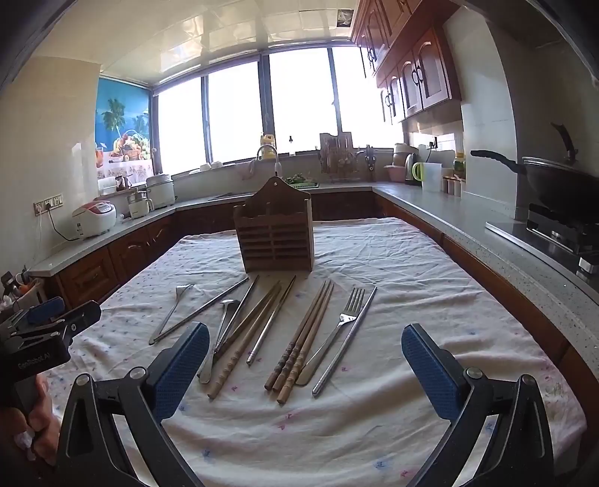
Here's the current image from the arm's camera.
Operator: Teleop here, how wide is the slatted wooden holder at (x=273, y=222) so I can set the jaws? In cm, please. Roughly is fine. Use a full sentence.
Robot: The width of the slatted wooden holder at (x=273, y=222) is 15cm.
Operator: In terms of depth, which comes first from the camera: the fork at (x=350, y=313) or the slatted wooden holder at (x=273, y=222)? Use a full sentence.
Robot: From the camera's viewpoint, the closer of the fork at (x=350, y=313) and the slatted wooden holder at (x=273, y=222) is the fork.
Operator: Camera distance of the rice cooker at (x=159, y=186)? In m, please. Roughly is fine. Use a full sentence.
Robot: In this image, the depth of the rice cooker at (x=159, y=186) is roughly 1.66m.
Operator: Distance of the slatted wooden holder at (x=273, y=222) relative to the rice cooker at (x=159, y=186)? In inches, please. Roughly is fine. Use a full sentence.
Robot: The 3D distance between the rice cooker at (x=159, y=186) and the slatted wooden holder at (x=273, y=222) comes to 71in.
